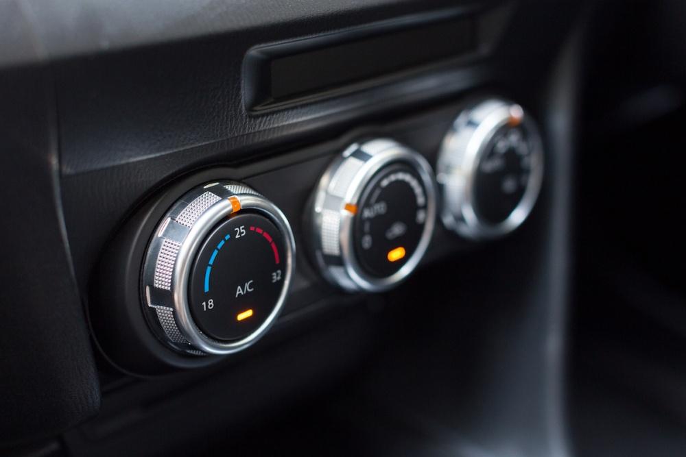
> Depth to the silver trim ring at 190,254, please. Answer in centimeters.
Approximately 35.6 cm
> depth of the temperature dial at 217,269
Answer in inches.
Approximately 14.4 in
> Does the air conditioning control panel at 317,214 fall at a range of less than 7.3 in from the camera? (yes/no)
No
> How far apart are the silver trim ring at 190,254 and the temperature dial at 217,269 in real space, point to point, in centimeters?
Approximately 1.2 cm
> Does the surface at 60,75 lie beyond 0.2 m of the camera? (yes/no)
Yes
